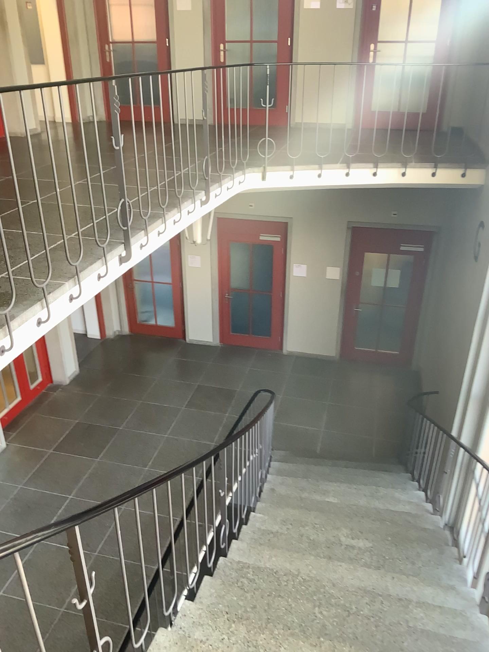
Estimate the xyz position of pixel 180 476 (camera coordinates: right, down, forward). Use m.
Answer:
(-0.31, 0.74, 2.64)

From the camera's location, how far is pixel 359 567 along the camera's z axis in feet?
11.8

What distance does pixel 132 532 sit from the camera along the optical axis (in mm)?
2160

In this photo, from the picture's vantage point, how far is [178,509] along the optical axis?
8.75ft

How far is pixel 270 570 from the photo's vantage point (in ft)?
11.3

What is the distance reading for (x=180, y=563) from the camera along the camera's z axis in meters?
2.84

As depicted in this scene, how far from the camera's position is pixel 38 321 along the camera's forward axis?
256 cm

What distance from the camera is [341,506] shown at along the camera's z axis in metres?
4.89

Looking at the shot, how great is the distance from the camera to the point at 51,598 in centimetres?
175

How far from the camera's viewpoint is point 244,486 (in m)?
4.60

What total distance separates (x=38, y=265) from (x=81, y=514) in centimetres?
134

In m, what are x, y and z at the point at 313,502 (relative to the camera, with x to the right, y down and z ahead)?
(0.62, 1.62, 4.94)

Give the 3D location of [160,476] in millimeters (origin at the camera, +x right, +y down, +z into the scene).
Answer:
(-384, 686, 2447)

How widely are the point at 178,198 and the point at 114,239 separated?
33.1 inches

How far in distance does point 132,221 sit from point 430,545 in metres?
3.31

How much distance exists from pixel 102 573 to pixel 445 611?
2182 millimetres
